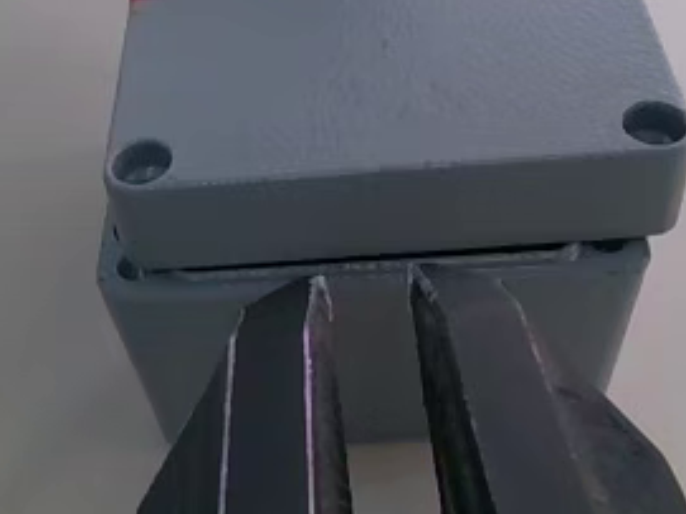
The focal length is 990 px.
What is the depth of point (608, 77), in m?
0.111
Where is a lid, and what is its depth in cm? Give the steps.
Position in the image: (386, 39)
Edges: (121, 72), (653, 29)
Apparent size = √((653 − 121)² + (72 − 29)²) = 534 px
Actual size ≈ 6.4 cm
Depth = focal length × actual size / apparent size = 990 × 6.4 / 534 = 11.9 cm
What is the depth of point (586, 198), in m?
0.108
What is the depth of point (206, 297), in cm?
11.7
